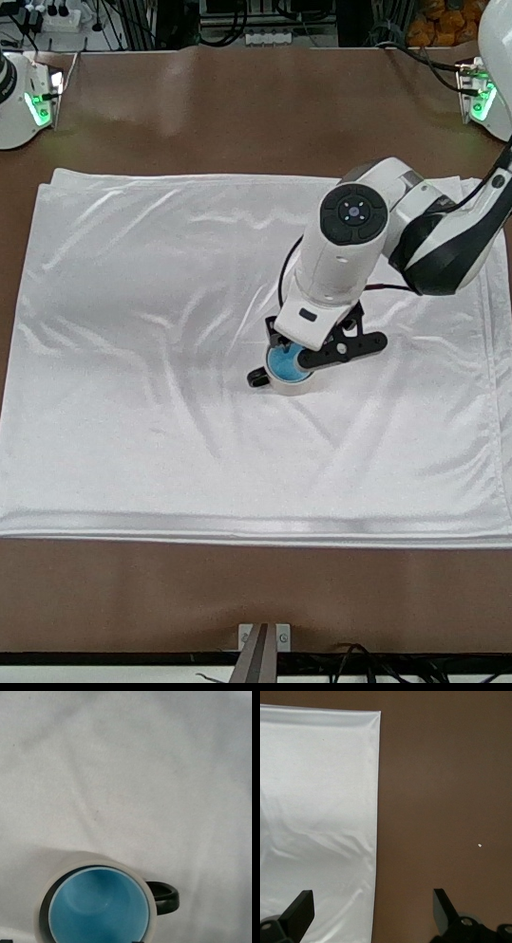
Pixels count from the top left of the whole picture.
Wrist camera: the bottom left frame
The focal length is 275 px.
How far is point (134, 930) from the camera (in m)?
0.222
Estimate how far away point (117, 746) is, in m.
0.276
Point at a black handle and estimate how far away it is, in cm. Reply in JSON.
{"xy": [166, 895], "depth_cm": 26.1}
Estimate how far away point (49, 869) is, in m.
0.286
